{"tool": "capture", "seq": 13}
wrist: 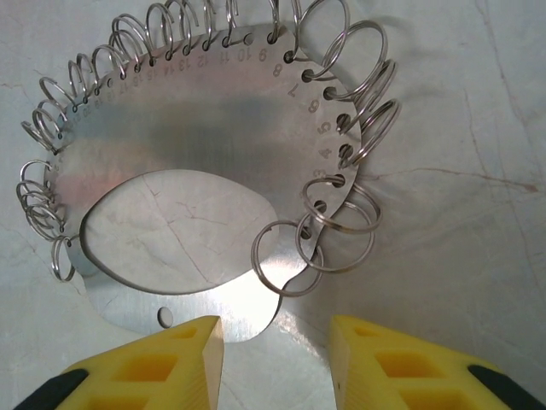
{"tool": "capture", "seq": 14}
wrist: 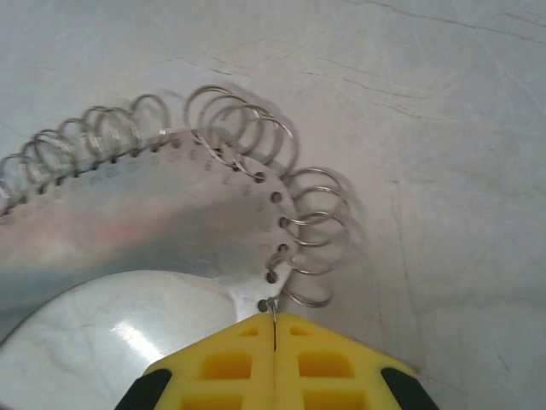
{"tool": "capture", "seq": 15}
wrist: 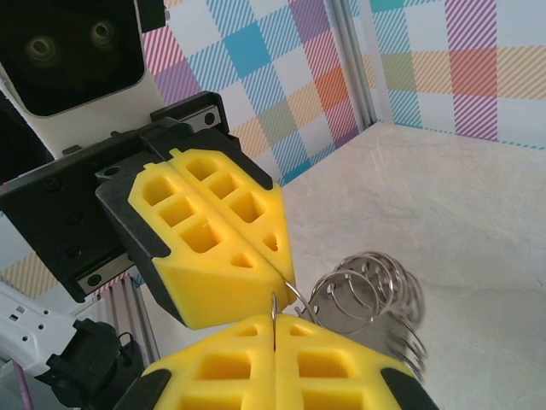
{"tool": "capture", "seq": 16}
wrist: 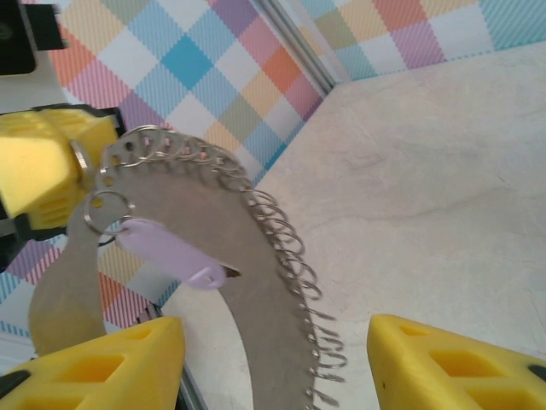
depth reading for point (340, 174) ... 613 millimeters
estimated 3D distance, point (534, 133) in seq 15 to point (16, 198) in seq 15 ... 727 millimeters
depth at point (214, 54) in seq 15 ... 686 millimeters
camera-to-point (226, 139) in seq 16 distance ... 822 millimeters
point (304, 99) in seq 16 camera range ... 915 millimeters
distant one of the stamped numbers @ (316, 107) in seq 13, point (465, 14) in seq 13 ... the stamped numbers @ (316, 107) in seq 13
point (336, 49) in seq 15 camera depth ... 818 millimeters
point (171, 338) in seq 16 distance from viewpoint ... 85 millimeters
